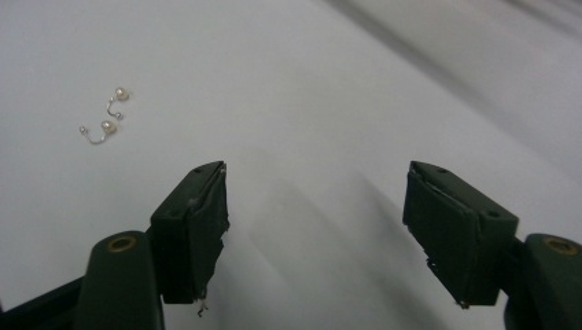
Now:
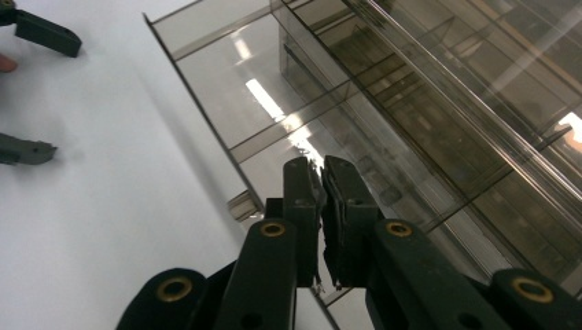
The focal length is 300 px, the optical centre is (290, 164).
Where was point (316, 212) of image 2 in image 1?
on the gripper
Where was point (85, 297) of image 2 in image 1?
[135, 33]
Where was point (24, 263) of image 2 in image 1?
[64, 16]
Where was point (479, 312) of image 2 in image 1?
on the gripper
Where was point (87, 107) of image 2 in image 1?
out of view
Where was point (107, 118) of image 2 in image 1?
out of view
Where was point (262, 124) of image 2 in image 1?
out of view
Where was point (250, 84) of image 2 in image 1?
out of view
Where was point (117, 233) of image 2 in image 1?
out of view
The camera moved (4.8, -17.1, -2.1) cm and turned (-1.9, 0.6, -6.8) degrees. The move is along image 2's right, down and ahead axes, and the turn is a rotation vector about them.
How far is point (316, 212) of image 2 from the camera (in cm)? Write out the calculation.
In image 1: it moves with the camera, so can't triangulate
Depth ≈ 7.7 cm
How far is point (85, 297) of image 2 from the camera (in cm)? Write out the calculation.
In image 1: (135, 33)
Lens distortion: small
With the camera's turn undone = (135, 33) rotated by (1.9, -0.6, 6.8) degrees = (146, 2)
Parallax in y = 2 − 297 = -295 px
Pixels from centre = 2 − 164 = -162 px
Depth = (focal length × move down − pixels from centre × move ahead) ÷ parallax = (300 × (-17.1) − (-162) × (-2.1)) ÷ (-295) = (-5130 − 340.2) ÷ (-295) = -5470.2 ÷ (-295) = 18.5 cm
